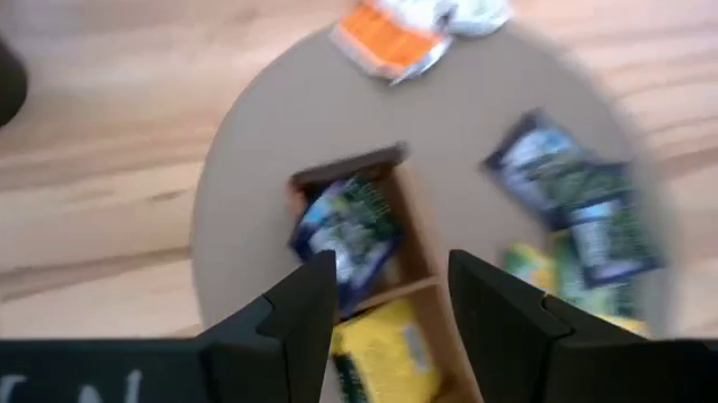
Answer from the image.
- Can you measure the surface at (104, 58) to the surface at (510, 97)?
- I'd say 31.9 centimetres.
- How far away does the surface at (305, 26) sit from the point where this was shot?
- Close to 29.9 centimetres.
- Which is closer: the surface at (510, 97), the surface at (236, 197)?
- The nearer one is the surface at (236, 197).
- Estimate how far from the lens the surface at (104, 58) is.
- Depth: 27.1 centimetres.
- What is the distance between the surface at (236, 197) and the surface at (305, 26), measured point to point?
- About 15.1 centimetres apart.
